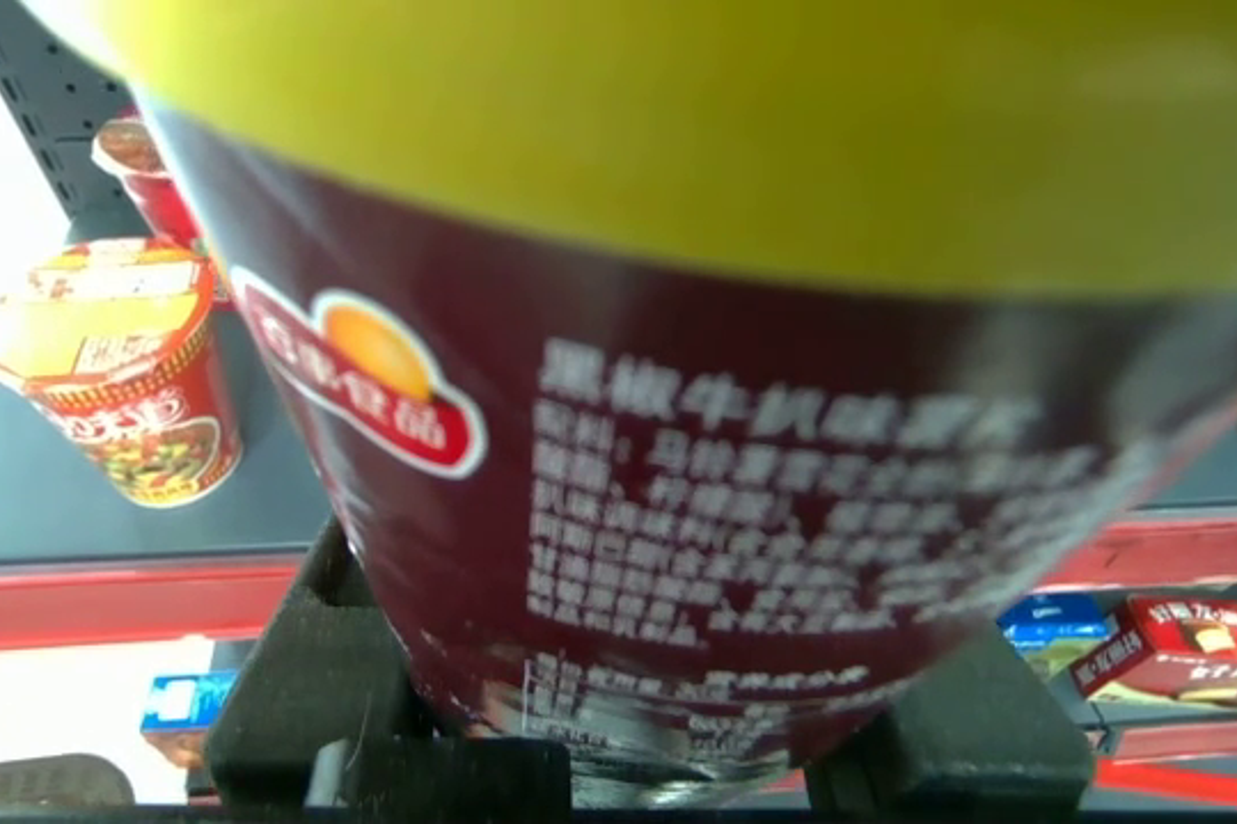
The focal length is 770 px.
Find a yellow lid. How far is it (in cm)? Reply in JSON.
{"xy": [104, 310], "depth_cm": 30.2}
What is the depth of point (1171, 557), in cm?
39.6
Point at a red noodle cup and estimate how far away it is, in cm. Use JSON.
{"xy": [108, 358], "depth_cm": 28.9}
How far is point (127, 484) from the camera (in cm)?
34.1
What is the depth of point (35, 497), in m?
0.36
